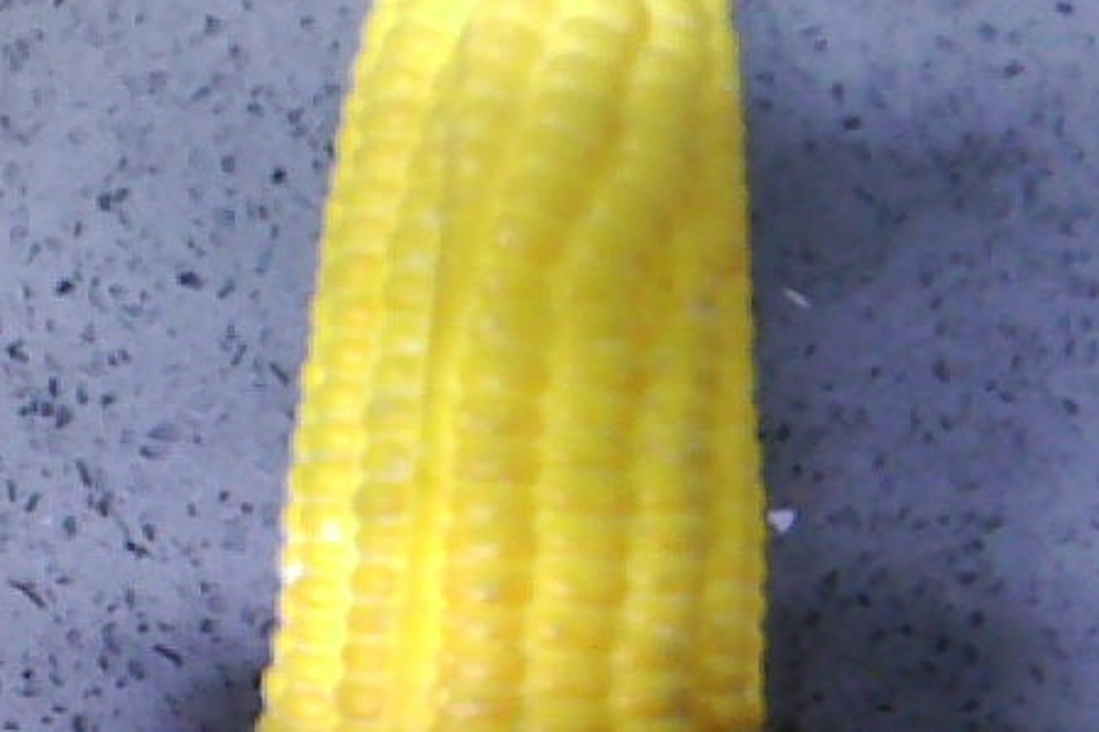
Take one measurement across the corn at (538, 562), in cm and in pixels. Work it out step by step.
Actual size ≈ 4.6 cm
Edge pixels: (285, 553), (762, 571)
Size in the image = √((762 - 285)² + (571 - 553)²) = 477 px
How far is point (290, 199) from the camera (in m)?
0.155
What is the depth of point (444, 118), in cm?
11.4
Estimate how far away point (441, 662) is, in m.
0.106
